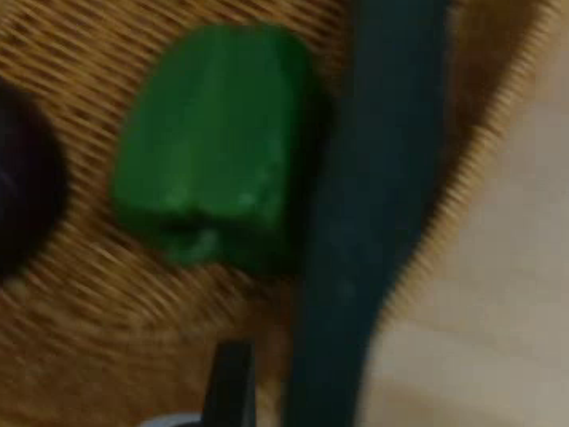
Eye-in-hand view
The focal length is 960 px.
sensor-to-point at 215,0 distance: 40.8 cm
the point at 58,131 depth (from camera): 40.0 cm
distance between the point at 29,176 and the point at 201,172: 7.4 cm
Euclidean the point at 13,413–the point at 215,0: 18.5 cm
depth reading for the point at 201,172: 31.4 cm
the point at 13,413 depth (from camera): 34.1 cm
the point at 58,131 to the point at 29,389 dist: 10.8 cm
